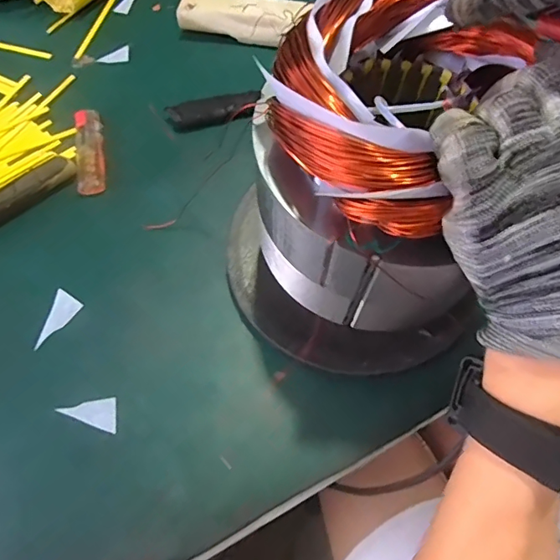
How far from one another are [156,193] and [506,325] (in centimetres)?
29.9

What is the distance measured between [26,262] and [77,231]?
0.044m

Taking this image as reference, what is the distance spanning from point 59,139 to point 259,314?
0.254 metres

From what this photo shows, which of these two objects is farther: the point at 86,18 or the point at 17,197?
the point at 86,18

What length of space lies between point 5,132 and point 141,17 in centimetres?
18.6

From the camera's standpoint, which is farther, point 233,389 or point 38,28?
point 38,28

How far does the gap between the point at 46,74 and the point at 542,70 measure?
0.461 m

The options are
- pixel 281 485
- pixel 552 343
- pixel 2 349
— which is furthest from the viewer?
pixel 2 349

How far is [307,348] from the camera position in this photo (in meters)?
0.351

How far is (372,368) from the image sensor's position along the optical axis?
1.117 feet

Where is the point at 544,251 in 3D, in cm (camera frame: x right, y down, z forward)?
(10.4, -1.1, 19.0)

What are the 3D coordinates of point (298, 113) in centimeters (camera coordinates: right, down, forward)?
(0.8, -7.3, 21.1)

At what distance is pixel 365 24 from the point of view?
25.0 cm

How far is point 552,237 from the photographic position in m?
0.186

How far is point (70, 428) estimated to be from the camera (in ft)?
1.144

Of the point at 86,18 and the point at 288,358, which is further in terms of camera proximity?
the point at 86,18

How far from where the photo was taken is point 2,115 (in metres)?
0.462

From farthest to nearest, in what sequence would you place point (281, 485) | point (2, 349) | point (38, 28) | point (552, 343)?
point (38, 28), point (2, 349), point (281, 485), point (552, 343)

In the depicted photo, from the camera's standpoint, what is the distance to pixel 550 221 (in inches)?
7.19

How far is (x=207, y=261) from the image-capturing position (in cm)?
38.9

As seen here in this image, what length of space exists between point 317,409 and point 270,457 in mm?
42

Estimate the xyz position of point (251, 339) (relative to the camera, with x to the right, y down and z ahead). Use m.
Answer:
(-0.020, 0.042, 0.360)

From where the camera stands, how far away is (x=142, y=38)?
49.8cm
